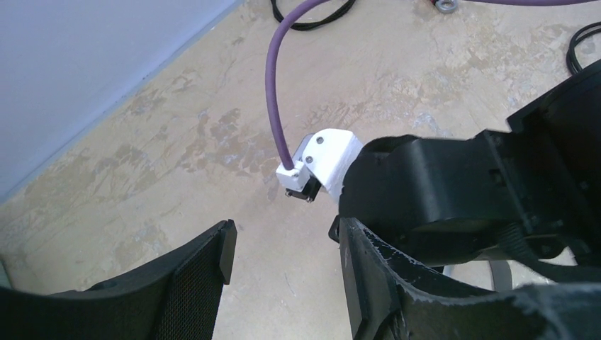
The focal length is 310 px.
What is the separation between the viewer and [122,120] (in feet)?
1.705

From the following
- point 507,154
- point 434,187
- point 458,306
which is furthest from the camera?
point 507,154

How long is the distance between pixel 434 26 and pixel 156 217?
528mm

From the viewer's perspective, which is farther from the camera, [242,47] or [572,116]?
[242,47]

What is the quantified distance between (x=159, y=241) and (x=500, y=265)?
0.432 meters

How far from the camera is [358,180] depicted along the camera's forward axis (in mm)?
156

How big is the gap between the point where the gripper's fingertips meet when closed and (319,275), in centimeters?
24.7

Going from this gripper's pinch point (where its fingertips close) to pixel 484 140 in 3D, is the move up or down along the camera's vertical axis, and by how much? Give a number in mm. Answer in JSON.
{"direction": "up", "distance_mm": 39}

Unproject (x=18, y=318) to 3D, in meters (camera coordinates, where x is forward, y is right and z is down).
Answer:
(0.038, -0.036, 0.018)

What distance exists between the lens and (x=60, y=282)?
0.418 m

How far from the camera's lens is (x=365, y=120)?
0.447 meters

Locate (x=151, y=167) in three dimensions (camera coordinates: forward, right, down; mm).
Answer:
(471, -239, -8)

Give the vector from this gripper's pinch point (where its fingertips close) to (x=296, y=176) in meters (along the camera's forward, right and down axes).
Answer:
(0.069, 0.002, -0.022)

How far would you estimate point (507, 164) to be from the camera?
13.5 centimetres

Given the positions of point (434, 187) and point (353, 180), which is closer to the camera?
point (434, 187)

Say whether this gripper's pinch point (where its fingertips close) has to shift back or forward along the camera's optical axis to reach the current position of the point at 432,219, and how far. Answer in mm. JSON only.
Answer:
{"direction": "back", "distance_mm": 37}

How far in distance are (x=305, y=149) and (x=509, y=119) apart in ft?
0.440

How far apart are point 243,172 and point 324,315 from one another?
22.0 centimetres

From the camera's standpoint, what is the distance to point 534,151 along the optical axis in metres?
0.146

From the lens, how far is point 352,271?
4.55 inches

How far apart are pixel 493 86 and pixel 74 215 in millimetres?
654

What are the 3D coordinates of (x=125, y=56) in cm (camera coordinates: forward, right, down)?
(52.9, -31.6, -20.4)

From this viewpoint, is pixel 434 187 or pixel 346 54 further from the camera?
pixel 346 54

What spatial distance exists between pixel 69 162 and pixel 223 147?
0.272 meters

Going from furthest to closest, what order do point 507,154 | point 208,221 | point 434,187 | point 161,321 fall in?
1. point 208,221
2. point 507,154
3. point 434,187
4. point 161,321

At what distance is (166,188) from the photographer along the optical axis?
0.452 m

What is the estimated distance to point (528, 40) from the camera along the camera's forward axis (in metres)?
0.459
